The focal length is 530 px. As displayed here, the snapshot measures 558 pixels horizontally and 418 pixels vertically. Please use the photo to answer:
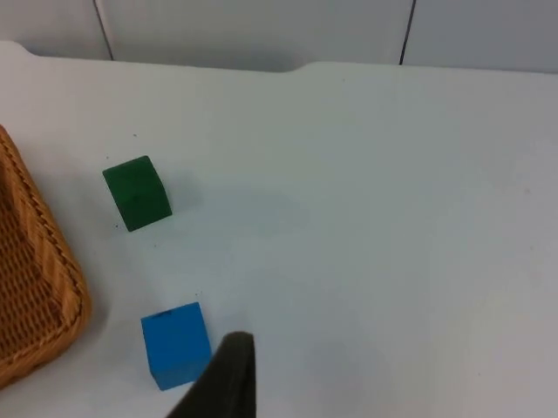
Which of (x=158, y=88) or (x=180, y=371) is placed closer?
(x=180, y=371)

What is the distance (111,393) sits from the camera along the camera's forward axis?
18.14 inches

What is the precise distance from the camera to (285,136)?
2.081ft

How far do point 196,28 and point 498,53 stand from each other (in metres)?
0.387

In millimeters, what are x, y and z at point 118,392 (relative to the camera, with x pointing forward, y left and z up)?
(461, 137, -146)

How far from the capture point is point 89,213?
0.570 metres

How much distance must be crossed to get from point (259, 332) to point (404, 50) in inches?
16.49

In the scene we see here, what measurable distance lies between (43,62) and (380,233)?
1.642ft

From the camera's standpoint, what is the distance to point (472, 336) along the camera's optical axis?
48.9 cm

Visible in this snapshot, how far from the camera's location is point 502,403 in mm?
454

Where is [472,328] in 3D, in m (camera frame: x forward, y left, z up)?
(0.493, -0.180, -0.097)

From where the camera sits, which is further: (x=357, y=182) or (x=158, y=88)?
(x=158, y=88)

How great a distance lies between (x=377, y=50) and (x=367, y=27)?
0.036 meters

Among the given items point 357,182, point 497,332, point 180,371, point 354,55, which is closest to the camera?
point 180,371

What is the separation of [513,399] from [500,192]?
228 millimetres

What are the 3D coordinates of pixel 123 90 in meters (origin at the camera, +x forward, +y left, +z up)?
(0.680, 0.196, 0.170)

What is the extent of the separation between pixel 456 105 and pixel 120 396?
19.88 inches

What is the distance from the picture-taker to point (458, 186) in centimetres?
59.0

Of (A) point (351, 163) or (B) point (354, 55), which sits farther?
(B) point (354, 55)

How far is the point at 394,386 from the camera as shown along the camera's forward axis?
463 millimetres

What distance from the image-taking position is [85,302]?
0.438m

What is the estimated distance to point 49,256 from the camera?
479 mm

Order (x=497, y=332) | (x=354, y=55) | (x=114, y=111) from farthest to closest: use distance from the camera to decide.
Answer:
(x=354, y=55)
(x=114, y=111)
(x=497, y=332)
